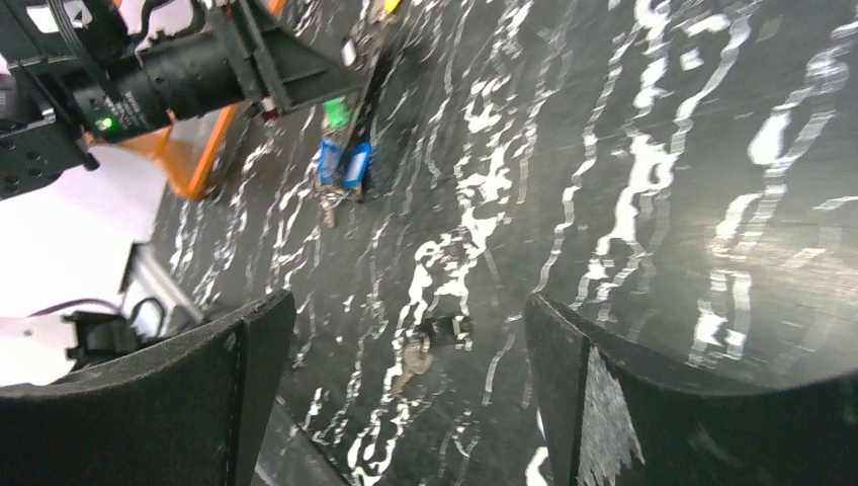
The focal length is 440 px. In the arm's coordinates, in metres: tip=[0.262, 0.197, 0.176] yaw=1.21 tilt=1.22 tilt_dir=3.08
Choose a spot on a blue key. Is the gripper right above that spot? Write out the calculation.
Blue key: at (354, 167)
Going straight down, the gripper lands at: (576, 321)
Error right in the image ≈ -0.192 m
Error up in the image ≈ 0.151 m
Image right, in the arm's axes = (cos(yaw), sin(yaw)) = (cos(1.21), sin(1.21)) = (0.353, 0.936)
Image up, in the arm's axes = (-sin(yaw), cos(yaw)) = (-0.936, 0.353)
Move = error right × image right + error up × image up = -0.192 × (0.353, 0.936) + 0.151 × (-0.936, 0.353) = (-0.209, -0.126) m
New position = tip + move = (0.262, 0.197) + (-0.209, -0.126) = (0.053, 0.071) m
Length of the move = √((-0.209)² + (-0.126)²) = 0.244 m
Lined up (within 0.02 m)? 0.244 ≥ 0.02, so no
